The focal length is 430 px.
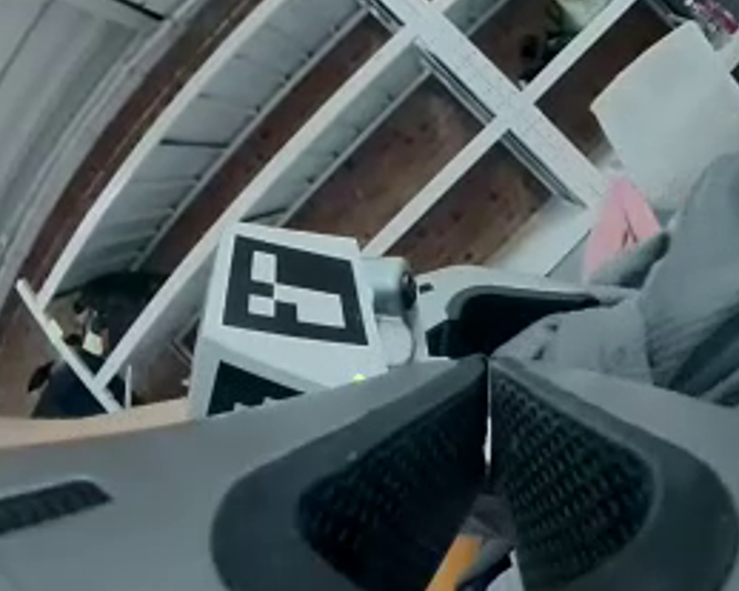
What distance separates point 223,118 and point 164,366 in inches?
54.30

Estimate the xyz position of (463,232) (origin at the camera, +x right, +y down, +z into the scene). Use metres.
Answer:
(0.442, -0.289, 2.029)

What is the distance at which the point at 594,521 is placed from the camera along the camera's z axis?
0.087 metres

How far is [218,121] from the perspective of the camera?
177.7 centimetres

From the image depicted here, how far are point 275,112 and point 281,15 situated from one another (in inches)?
26.29

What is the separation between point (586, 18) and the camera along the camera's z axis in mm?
1158

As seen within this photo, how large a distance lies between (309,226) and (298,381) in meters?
2.073

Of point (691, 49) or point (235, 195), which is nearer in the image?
point (691, 49)

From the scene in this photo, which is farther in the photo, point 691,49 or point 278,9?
point 278,9

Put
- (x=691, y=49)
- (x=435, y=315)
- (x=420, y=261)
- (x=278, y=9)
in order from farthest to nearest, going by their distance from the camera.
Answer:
1. (x=420, y=261)
2. (x=278, y=9)
3. (x=691, y=49)
4. (x=435, y=315)

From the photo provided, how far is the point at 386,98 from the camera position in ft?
5.693

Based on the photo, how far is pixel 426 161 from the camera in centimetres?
195.4

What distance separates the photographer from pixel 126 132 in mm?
2234

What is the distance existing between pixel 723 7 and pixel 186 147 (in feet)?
7.552

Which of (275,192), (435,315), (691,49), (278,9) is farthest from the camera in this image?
(275,192)

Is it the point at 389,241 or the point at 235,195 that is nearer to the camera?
the point at 389,241

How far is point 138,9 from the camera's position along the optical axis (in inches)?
72.86

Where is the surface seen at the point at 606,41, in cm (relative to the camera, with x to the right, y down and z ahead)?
(107.9, -115.3, 154.7)

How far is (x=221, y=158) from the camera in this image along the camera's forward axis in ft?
6.881

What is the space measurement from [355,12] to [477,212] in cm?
112.7

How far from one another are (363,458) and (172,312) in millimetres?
1950

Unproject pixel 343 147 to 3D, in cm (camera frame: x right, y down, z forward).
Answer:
(-13.7, -66.2, 192.3)

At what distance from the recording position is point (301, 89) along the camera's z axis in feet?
6.413
